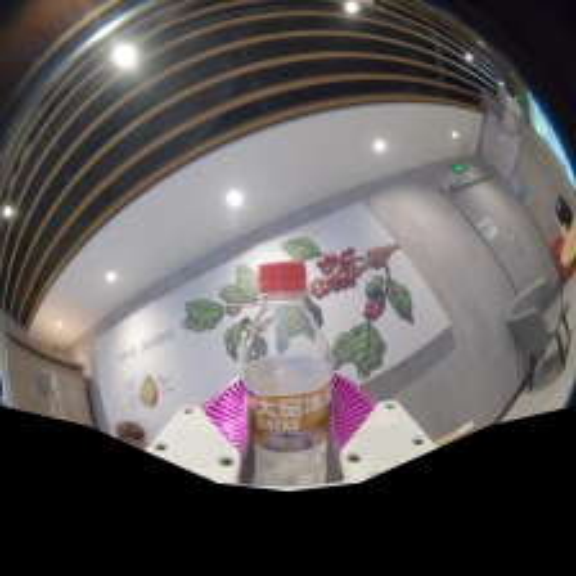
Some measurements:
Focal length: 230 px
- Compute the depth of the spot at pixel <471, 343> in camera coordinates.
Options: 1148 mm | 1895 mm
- 1148 mm
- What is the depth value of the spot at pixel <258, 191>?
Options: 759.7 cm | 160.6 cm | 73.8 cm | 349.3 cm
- 160.6 cm
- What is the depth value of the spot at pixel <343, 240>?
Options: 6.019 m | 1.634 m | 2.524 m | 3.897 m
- 1.634 m
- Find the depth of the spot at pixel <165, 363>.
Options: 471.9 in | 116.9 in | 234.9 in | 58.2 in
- 58.2 in
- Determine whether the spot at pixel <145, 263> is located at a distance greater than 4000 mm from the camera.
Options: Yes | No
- No
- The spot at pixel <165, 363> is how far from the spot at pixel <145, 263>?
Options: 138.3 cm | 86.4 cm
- 86.4 cm
